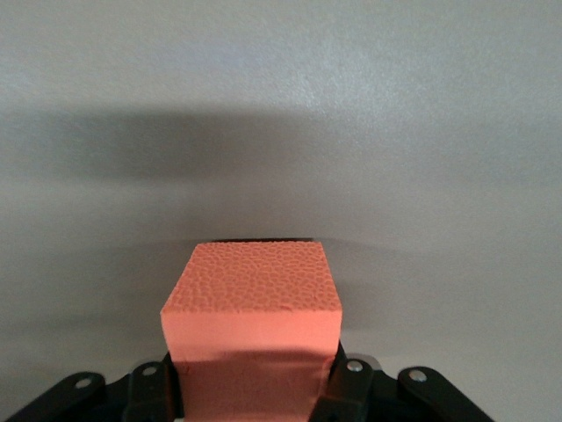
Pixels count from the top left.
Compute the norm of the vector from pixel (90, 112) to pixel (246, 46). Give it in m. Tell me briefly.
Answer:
The real-world distance between pixel (90, 112) and pixel (246, 46) is approximately 0.072 m.
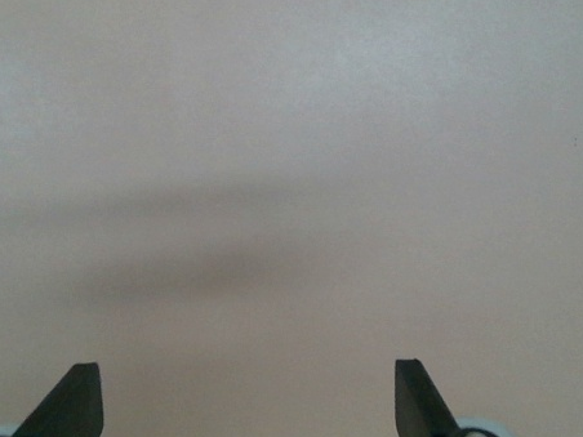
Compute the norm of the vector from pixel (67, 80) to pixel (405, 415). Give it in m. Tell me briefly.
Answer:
The real-world distance between pixel (67, 80) and pixel (405, 415) is approximately 0.575 m.
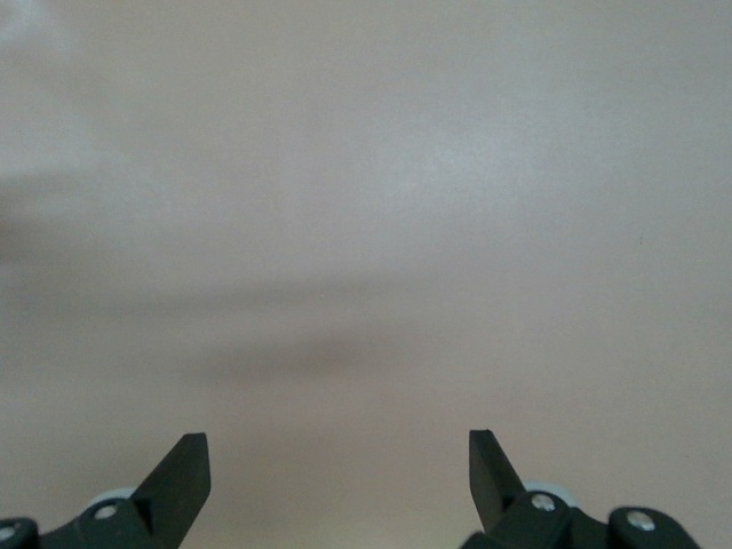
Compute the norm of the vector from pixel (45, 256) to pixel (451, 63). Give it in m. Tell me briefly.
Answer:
The real-world distance between pixel (45, 256) and pixel (451, 63) is approximately 0.626 m.
